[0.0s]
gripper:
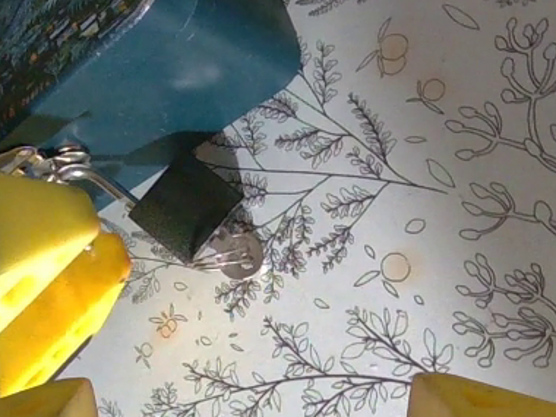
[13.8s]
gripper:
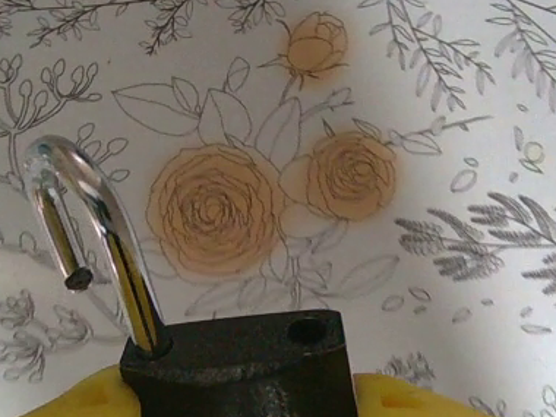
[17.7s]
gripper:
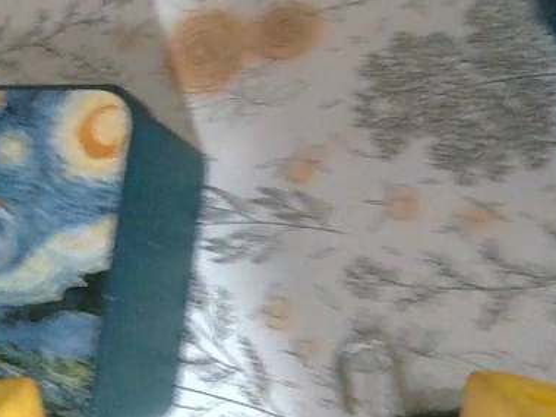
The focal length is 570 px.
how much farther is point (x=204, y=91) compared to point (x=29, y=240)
Approx. 78 mm
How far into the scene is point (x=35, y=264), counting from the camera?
Approx. 193 mm
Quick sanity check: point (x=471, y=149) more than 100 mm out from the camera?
Yes
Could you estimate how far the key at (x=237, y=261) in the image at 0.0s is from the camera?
Approx. 208 mm
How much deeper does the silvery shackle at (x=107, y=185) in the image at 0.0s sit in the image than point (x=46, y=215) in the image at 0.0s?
Approx. 55 mm
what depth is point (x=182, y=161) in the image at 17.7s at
Approx. 236 mm
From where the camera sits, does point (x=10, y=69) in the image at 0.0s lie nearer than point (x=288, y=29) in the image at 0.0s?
Yes
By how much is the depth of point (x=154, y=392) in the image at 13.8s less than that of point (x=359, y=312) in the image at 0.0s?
100 mm
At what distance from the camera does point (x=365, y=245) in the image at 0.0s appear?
Approx. 182 mm
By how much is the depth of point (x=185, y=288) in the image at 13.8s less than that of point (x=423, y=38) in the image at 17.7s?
85 mm
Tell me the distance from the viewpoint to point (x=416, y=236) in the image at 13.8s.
Approx. 173 mm
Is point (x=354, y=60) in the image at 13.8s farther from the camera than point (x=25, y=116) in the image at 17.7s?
No
